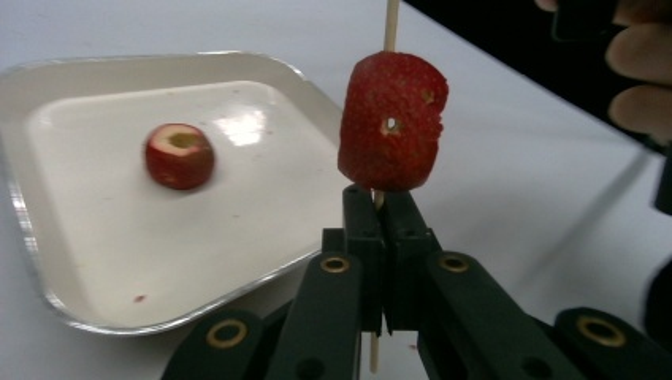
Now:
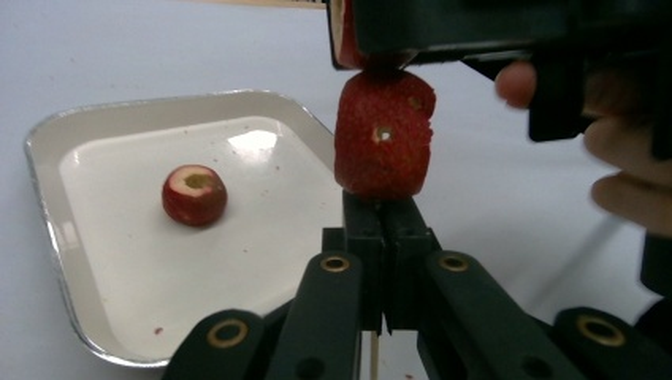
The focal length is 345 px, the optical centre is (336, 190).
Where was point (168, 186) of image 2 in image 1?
[150, 144]
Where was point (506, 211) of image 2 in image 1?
[507, 183]
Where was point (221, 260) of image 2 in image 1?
[209, 226]
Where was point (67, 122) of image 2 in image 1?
[33, 75]
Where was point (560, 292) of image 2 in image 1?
[564, 263]
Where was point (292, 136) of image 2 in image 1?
[286, 103]
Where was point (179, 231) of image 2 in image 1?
[163, 195]
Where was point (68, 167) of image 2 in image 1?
[36, 125]
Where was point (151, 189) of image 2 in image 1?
[130, 150]
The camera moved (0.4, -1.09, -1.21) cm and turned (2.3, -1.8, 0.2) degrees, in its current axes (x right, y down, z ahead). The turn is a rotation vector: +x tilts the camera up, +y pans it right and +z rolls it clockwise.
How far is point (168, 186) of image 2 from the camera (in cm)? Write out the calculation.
In image 1: (150, 144)
Lens distortion: small
Corrected for the turn = (150, 144) rotated by (-2.3, 1.8, -0.2) degrees = (164, 159)
Parallax in y = 159 − 186 = -27 px
Pixels from centre = 159 − 190 = -31 px
Depth = (focal length × move down − pixels from centre × move ahead) ÷ parallax = (345 × (-1.09) − (-31) × (-1.21)) ÷ (-27) = (-376.05 − 37.51) ÷ (-27) = -413.56 ÷ (-27) = 15.3 cm
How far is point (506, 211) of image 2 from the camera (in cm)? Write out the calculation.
In image 1: (507, 183)
Lens distortion: small
Corrected for the turn = (507, 183) rotated by (-2.3, 1.8, -0.2) degrees = (521, 196)
Parallax in x = 521 − 506 = 15 px
Pixels from centre = 521 − 336 = 185 px
Depth = (focal length × move right − pixels from centre × move ahead) ÷ parallax = (345 × 0.4 − 185 × (-1.21)) ÷ 15 = (138 − (-223.85)) ÷ 15 = 361.85 ÷ 15 = 24.1 cm
